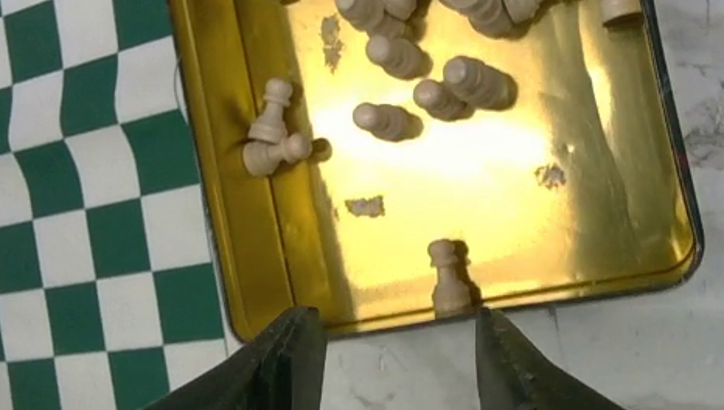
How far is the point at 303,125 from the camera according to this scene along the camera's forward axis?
300 mm

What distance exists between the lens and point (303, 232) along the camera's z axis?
300mm

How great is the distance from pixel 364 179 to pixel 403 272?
43 mm

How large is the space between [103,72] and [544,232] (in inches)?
9.11

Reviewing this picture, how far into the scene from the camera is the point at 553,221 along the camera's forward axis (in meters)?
0.255

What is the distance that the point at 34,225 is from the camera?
0.373 metres

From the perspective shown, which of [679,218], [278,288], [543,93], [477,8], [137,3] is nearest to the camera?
[679,218]

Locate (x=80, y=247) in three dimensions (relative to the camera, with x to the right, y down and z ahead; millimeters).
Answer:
(-144, 22, 360)

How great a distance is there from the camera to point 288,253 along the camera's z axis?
0.301 meters

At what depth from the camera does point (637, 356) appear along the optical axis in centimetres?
24.6

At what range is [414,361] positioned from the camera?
0.933ft

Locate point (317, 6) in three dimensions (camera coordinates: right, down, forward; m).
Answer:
(-0.018, -0.085, 0.296)

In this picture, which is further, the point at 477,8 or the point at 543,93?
the point at 543,93

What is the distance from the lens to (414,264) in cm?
28.0

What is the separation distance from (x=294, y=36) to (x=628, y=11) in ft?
0.463

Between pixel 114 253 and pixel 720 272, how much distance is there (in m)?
0.280

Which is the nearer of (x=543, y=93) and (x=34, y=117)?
(x=543, y=93)

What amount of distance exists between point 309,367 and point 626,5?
0.172 m

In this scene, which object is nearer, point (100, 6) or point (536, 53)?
point (536, 53)

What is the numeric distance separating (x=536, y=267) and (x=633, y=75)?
3.16 inches

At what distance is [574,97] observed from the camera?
25.2cm

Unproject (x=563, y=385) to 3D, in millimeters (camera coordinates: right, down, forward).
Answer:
(29, 26, 94)

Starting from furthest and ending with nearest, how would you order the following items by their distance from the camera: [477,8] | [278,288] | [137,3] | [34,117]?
1. [34,117]
2. [137,3]
3. [278,288]
4. [477,8]
